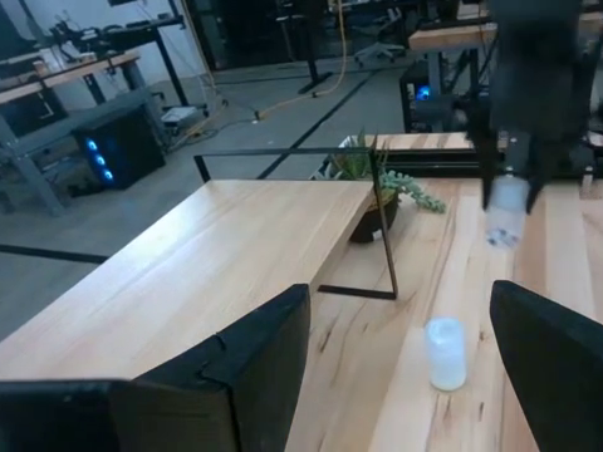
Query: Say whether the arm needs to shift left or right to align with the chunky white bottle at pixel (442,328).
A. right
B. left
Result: A. right
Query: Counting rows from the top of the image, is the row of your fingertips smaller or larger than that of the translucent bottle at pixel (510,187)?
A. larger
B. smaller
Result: A. larger
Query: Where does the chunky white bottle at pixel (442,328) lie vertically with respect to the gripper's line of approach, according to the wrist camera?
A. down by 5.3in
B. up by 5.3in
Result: A. down by 5.3in
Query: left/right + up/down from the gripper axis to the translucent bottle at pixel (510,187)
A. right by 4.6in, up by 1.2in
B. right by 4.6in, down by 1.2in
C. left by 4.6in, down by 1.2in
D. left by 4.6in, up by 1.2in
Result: B. right by 4.6in, down by 1.2in
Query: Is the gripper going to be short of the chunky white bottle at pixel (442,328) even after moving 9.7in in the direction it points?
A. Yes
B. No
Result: B. No
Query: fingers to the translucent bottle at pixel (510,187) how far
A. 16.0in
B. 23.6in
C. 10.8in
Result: C. 10.8in
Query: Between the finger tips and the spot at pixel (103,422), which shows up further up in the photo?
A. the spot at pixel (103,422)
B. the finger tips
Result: B. the finger tips
